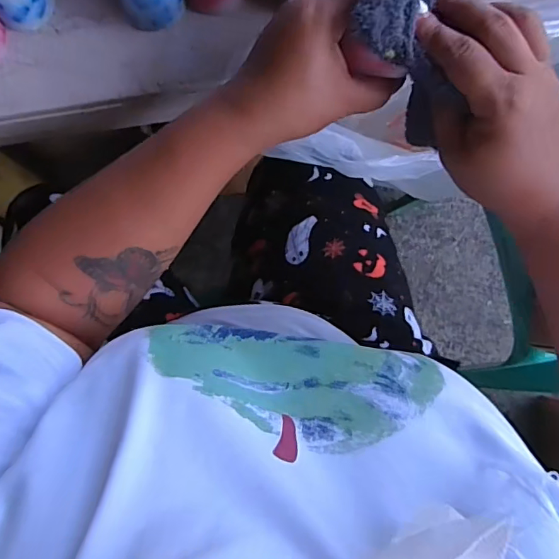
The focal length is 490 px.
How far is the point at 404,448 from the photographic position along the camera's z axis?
239 millimetres

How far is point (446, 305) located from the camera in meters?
1.131

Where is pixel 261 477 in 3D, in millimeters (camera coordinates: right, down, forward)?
(-8, 82, 212)

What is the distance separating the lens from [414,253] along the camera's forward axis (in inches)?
44.99

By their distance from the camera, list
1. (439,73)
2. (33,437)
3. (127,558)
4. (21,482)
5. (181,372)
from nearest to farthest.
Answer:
(127,558) < (21,482) < (33,437) < (181,372) < (439,73)

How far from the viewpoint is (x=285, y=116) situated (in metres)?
0.293

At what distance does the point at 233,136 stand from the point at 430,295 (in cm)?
92.7

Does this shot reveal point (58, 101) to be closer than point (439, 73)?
No

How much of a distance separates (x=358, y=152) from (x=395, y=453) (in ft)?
1.024

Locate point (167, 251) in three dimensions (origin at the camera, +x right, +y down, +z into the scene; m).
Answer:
(-0.075, -0.020, 0.324)

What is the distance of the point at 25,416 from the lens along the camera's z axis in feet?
0.756

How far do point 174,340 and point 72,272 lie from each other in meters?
0.083

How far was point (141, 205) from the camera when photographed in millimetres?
299

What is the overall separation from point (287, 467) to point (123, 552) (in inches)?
2.98

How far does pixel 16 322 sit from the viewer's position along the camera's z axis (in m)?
0.273

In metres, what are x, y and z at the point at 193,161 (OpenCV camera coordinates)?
(-0.054, -0.074, 0.296)

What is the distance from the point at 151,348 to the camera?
25.8 centimetres

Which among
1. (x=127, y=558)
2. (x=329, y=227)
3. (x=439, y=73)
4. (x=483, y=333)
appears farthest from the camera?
(x=483, y=333)

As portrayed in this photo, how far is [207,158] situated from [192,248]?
2.350ft

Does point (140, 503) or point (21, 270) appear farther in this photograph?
point (21, 270)

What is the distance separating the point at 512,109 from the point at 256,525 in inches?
9.26

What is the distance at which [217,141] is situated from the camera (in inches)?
11.53
